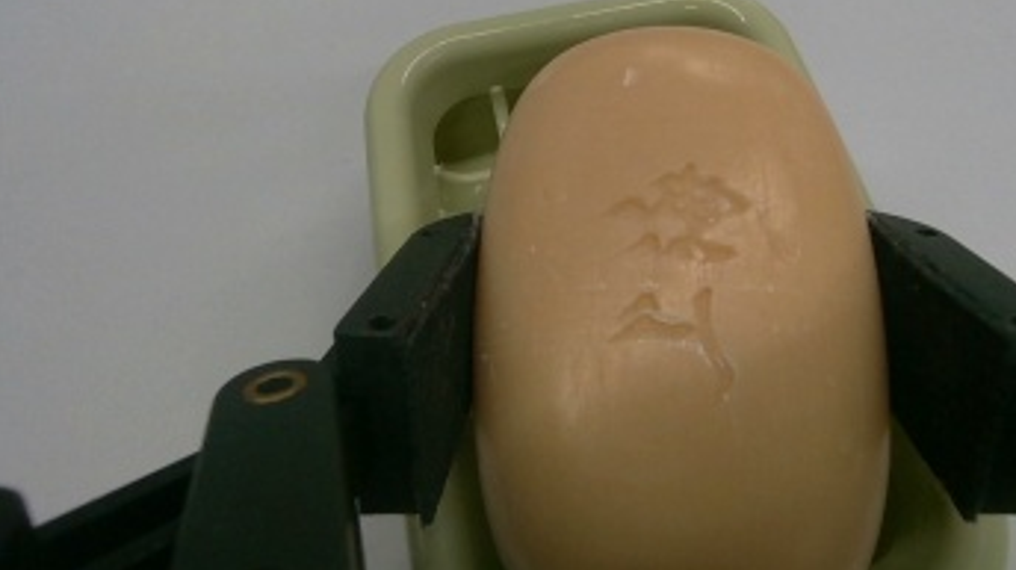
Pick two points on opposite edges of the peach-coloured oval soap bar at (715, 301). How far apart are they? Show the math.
Actual span ≈ 5.1 cm
Endpoints: (479, 301), (878, 301)
Span in pixels = 878 - 479 = 399 px
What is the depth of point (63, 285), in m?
0.139
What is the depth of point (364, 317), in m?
0.069
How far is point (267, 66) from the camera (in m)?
0.164
